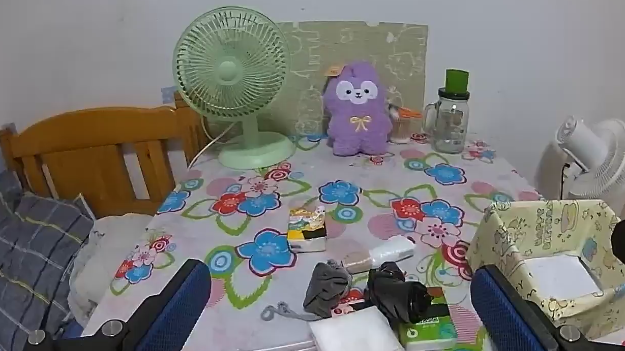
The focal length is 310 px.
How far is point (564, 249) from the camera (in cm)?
34.1
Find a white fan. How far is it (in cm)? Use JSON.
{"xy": [605, 153], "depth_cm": 64.2}
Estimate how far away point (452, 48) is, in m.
0.710
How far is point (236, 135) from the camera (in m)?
0.776
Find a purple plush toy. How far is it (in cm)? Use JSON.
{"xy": [360, 126], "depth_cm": 65.0}
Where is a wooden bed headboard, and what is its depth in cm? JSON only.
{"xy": [77, 144], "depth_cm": 70.6}
